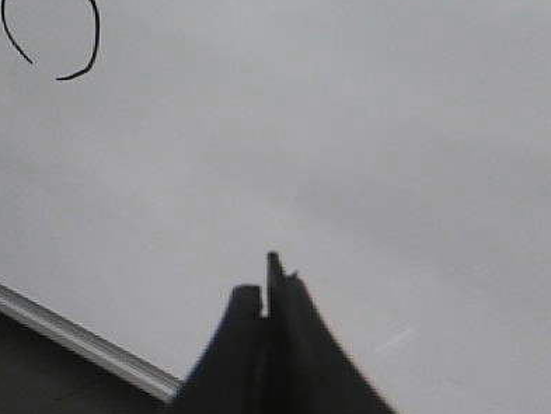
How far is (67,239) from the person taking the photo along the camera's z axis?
43.9 centimetres

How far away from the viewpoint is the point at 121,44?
1.266 ft

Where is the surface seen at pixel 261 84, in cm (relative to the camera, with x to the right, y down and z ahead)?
(-0.7, -6.4, 35.9)

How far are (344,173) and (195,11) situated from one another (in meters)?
0.118

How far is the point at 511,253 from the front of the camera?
330 mm

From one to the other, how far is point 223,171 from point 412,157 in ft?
0.346

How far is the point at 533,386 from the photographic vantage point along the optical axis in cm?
34.3

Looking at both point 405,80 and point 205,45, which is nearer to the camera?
point 405,80

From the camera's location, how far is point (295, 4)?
0.340 m

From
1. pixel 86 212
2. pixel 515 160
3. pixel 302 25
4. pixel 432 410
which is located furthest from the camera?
pixel 86 212

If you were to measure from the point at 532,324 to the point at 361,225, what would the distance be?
0.300ft

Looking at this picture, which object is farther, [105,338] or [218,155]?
[105,338]

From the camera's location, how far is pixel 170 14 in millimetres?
369

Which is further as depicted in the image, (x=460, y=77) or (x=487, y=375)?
(x=487, y=375)

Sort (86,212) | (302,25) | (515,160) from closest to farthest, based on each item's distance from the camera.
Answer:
(515,160), (302,25), (86,212)

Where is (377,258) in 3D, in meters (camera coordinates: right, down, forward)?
(0.052, 0.026, 0.358)

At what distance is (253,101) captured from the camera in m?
0.363

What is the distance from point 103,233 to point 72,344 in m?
0.085

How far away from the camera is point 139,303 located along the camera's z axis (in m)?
0.429

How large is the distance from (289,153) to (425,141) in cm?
7.1

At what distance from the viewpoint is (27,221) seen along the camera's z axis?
1.474 ft

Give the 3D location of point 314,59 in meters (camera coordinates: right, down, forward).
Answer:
(0.020, -0.074, 0.344)

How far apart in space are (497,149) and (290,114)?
10.3cm
